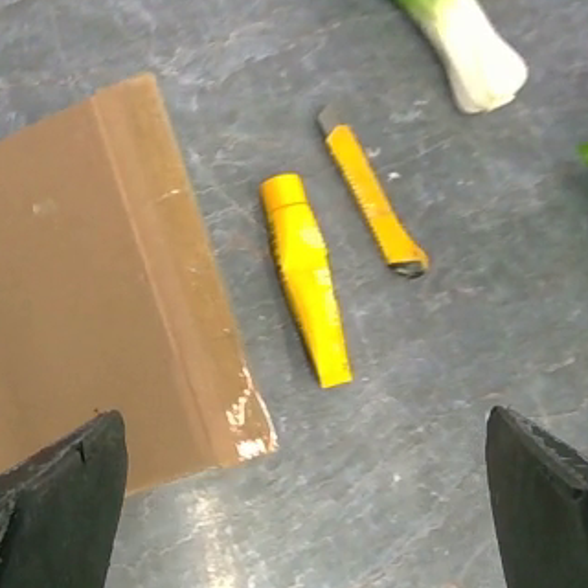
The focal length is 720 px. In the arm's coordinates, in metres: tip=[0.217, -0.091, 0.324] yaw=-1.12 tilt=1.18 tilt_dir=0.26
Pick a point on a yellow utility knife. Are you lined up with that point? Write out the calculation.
Yellow utility knife: pixel (403, 254)
Where the gripper would land if lowered straight down: (86, 496)
Error right in the image ≈ 0.215 m
Error up in the image ≈ 0.180 m
Image right, in the arm's axes = (cos(yaw), sin(yaw)) = (cos(-1.12), sin(-1.12)) = (0.436, -0.900)
Image up, in the arm's axes = (-sin(yaw), cos(yaw)) = (0.900, 0.436)
Move = error right × image right + error up × image up = 0.215 × (0.436, -0.900) + 0.180 × (0.900, 0.436) = (0.256, -0.115) m
Goal = tip + move = (0.217, -0.091) + (0.256, -0.115) = (0.473, -0.206) m
Length of the move = √(0.256² + (-0.115)²) = 0.281 m
Lined up (within 0.02 m)? 0.281 ≥ 0.02, so no
